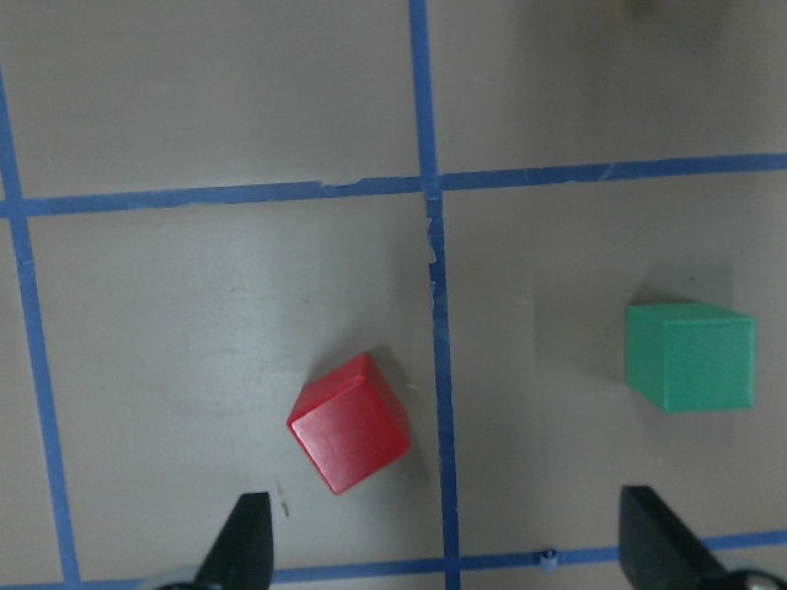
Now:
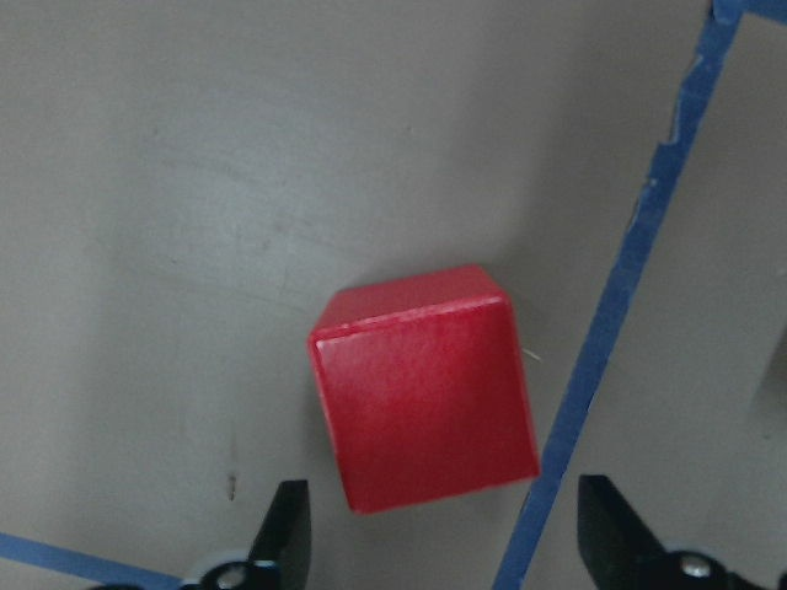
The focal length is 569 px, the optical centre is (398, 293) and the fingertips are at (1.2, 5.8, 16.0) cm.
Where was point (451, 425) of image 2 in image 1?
[359, 438]
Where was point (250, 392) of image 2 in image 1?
[277, 456]
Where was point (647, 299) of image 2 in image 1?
[456, 338]
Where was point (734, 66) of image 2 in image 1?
[449, 216]
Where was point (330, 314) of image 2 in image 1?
[295, 407]
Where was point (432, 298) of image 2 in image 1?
[337, 383]
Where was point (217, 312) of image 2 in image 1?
[246, 422]
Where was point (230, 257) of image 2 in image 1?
[243, 392]
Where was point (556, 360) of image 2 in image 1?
[424, 384]
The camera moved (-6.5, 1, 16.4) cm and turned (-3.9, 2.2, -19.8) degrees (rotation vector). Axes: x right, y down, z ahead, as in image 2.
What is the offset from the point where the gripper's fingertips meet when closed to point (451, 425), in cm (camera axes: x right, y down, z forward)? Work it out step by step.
Match in image 1: (359, 438)
Lens distortion: small
Corrected for the turn = (359, 438) rotated by (3.9, -2.2, 19.8) degrees = (298, 374)
Shift in x = 298 - 451 = -153 px
Pixels from centre = 298 - 398 = -100 px
Depth = (focal length × move right - pixels from centre × move ahead) / shift = (569 × (-6.5) - (-100) × 16.4) / (-153) = (-3698.5 - (-1640)) / (-153) = -2058.5 / (-153) = 13.5 cm
Right of the camera = (x - centre x) × depth / focal length = (451 - 398) × 13.5 / 569 = 1.3 cm
Down from the camera = (y - centre y) × depth / focal length = (425 - 293) × 13.5 / 569 = 3.1 cm
Offset = (right, down, depth) - fingertips = (1.3, 3.1, 13.5) - (1.2, 5.8, 16.0) = (0.1, -2.7, -2.5) cm
Between the fingers? no
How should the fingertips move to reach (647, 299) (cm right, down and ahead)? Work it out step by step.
Match in image 1: (456, 338)
Lens distortion: small
Corrected for the turn = (456, 338) rotated by (3.9, -2.2, 19.8) degrees = (422, 313)
Shift in x = 422 - 647 = -225 px
Pixels from centre = 422 - 398 = 24 px
Depth = (focal length × move right - pixels from centre × move ahead) / shift = (569 × (-6.5) - 24 × 16.4) / (-225) = (-3698.5 - 393.6) / (-225) = -4092.1 / (-225) = 18.2 cm
Right of the camera = (x - centre x) × depth / focal length = (647 - 398) × 18.2 / 569 = 8.0 cm
Down from the camera = (y - centre y) × depth / focal length = (299 - 293) × 18.2 / 569 = 0.2 cm
Offset = (right, down, depth) - fingertips = (8.0, 0.2, 18.2) - (1.2, 5.8, 16.0) = (6.8, -5.6, 2.2) cm
Between the fingers? no
